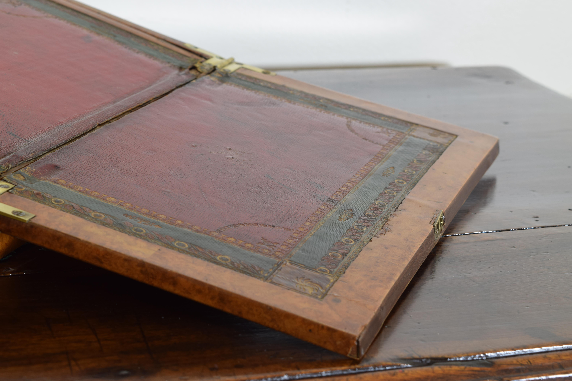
the depth at the worn red leather panel located at (243, 176) (inches)? Just the number.
16.1
